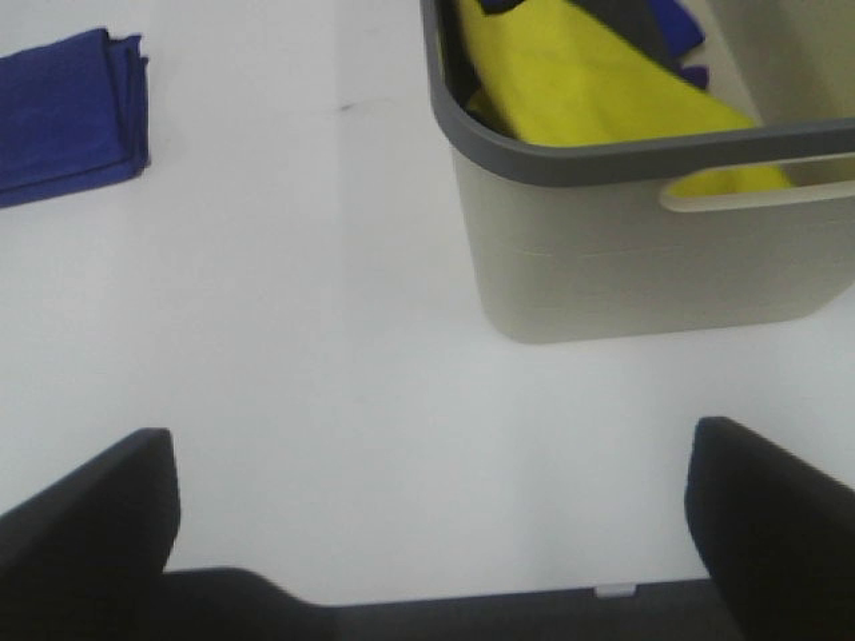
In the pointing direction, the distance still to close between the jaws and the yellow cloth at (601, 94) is 325 millimetres.
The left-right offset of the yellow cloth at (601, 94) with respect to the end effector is 113 millimetres to the right.
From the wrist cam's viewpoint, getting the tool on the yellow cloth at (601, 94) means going up.
